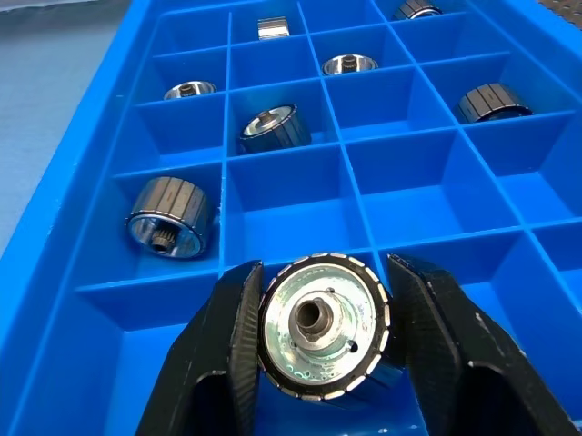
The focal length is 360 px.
What's the distance from my viewpoint to the spot at pixel (538, 190)? Report lengths in cm. Answer in a sentence.
Answer:
Its depth is about 17.0 cm.
checking depth order, the spot at pixel (342, 339) or the spot at pixel (45, 215) nearer the camera? Tell me briefly.
Answer:
The spot at pixel (342, 339), I think.
In this picture, how far from the camera is the spot at pixel (336, 73)? Report lengths in cm. Answer in a sentence.
Answer:
It's about 21.0 cm away.
What's the length of the vector from the spot at pixel (538, 190) to the spot at pixel (551, 85)? Report lengths in cm. Tell me briefly.
Answer:
approx 4.8 cm
Range to the spot at pixel (551, 85)? Report lengths in cm. Tell me briefly.
Answer:
Looks like 16.3 cm.
